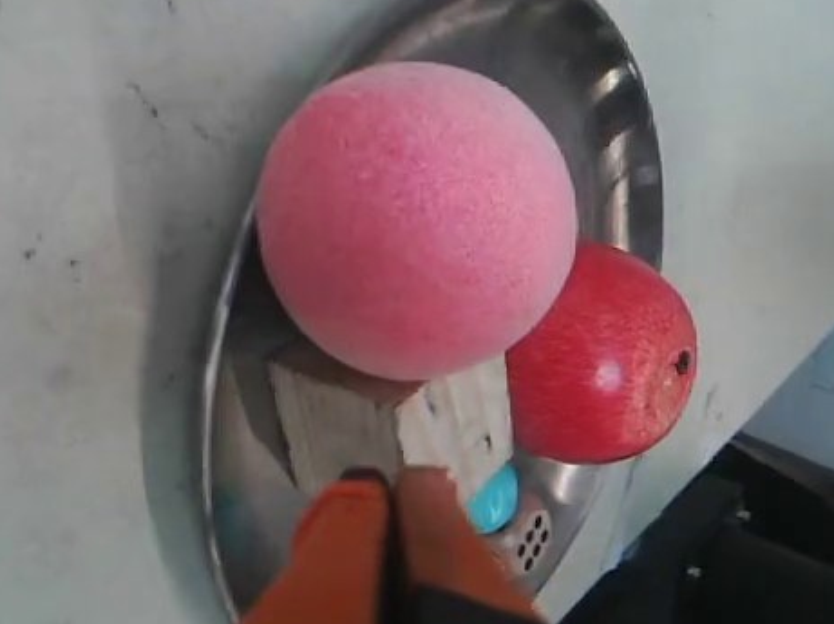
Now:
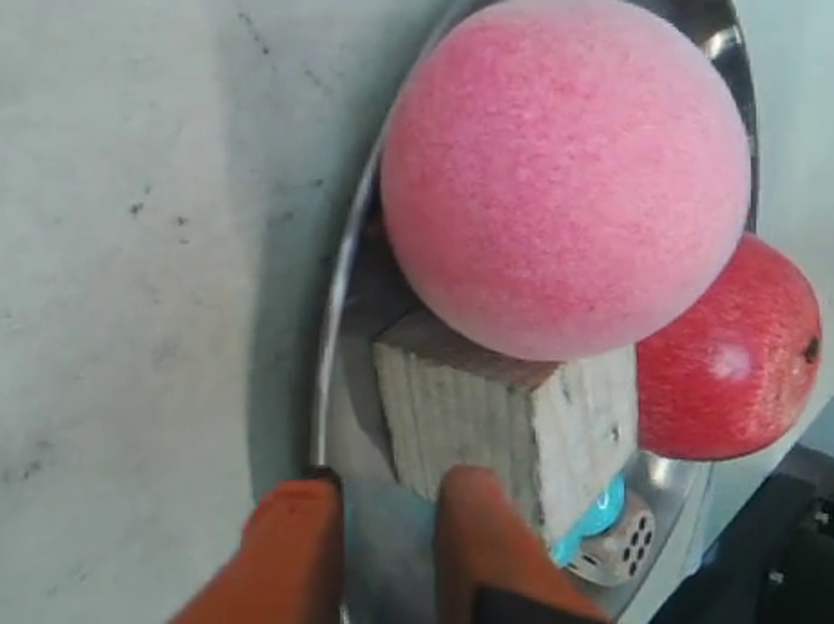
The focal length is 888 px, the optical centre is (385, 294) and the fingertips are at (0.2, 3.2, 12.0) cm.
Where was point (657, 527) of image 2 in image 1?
[555, 525]
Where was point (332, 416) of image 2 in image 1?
[220, 429]
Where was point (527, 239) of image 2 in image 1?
[368, 279]
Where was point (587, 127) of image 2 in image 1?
[412, 184]
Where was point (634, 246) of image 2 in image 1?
[460, 285]
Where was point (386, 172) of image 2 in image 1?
[259, 216]
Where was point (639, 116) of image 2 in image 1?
[458, 174]
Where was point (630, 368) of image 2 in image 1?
[501, 383]
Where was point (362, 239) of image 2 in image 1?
[244, 272]
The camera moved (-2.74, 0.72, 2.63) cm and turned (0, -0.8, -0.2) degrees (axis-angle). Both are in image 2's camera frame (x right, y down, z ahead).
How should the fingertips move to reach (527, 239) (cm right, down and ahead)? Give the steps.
Same point in image 1: (368, 279)
Lens distortion: small
Without the rotation = (368, 279) rotated by (0, 0.8, 0.2) degrees = (380, 279)
Shift in x = 380 - 527 = -147 px
Pixels from centre = 380 - 385 = -5 px
Depth = (focal length × move right - pixels from centre × move ahead) / shift = (888 × (-2.74) - (-5) × 2.63) / (-147) = (-2433.12 - (-13.15)) / (-147) = -2419.97 / (-147) = 16.5 cm
Right of the camera = (x - centre x) × depth / focal length = (527 - 385) × 16.5 / 888 = 2.6 cm
Down from the camera = (y - centre y) × depth / focal length = (239 - 294) × 16.5 / 888 = -1.0 cm
From the fingertips = (right, down, depth) - fingertips = (2.6, -1.0, 16.5) - (0.2, 3.2, 12.0) = (2.4, -4.2, 4.5) cm
Between the fingers? no
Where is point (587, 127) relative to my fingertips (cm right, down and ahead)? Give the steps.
Same point in image 1: (412, 184)
Lens distortion: small
Without the rotation = (412, 184) rotated by (0, 0.8, 0.2) degrees = (425, 184)
Shift in x = 425 - 587 = -162 px
Pixels from centre = 425 - 385 = 40 px
Depth = (focal length × move right - pixels from centre × move ahead) / shift = (888 × (-2.74) - 40 × 2.63) / (-162) = (-2433.12 - 105.2) / (-162) = -2538.32 / (-162) = 15.7 cm
Right of the camera = (x - centre x) × depth / focal length = (587 - 385) × 15.7 / 888 = 3.6 cm
Down from the camera = (y - centre y) × depth / focal length = (127 - 294) × 15.7 / 888 = -3.0 cm
From the fingertips = (right, down, depth) - fingertips = (3.6, -3.0, 15.7) - (0.2, 3.2, 12.0) = (3.4, -6.2, 3.7) cm
Between the fingers? no
